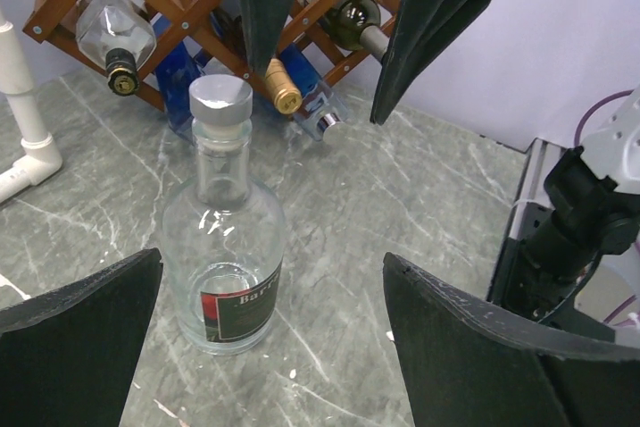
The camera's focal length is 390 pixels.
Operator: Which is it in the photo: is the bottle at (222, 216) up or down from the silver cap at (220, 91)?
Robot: Down.
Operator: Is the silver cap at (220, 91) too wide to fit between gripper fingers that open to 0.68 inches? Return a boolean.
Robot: True
